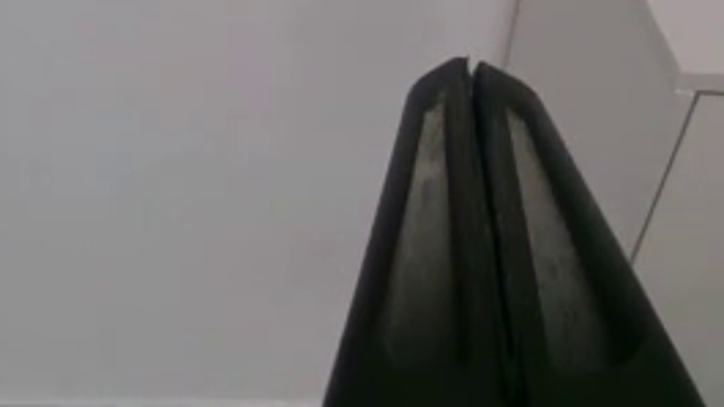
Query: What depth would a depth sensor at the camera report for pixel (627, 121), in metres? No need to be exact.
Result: I'd say 0.41 m.
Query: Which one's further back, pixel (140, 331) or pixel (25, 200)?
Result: I think pixel (140, 331).
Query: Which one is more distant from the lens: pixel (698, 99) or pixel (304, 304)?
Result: Pixel (304, 304) is further.
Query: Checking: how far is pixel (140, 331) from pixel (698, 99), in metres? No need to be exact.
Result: Just about 0.71 m.
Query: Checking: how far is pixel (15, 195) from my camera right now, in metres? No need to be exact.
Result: Around 0.79 m.
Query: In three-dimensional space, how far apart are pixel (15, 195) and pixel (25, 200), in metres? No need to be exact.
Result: ~0.01 m
